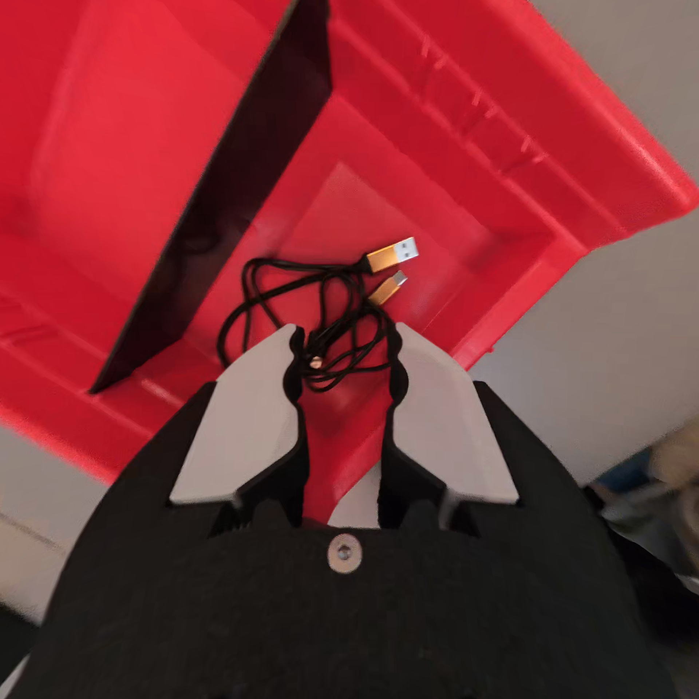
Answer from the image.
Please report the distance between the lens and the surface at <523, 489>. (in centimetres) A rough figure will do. About 6 cm from the camera.
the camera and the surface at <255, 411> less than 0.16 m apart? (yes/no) yes
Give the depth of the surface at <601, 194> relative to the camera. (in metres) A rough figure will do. 0.10 m.
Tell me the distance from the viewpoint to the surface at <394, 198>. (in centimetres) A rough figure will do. About 18 cm.
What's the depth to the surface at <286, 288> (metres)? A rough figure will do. 0.19 m or so.
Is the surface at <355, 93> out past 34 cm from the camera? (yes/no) no
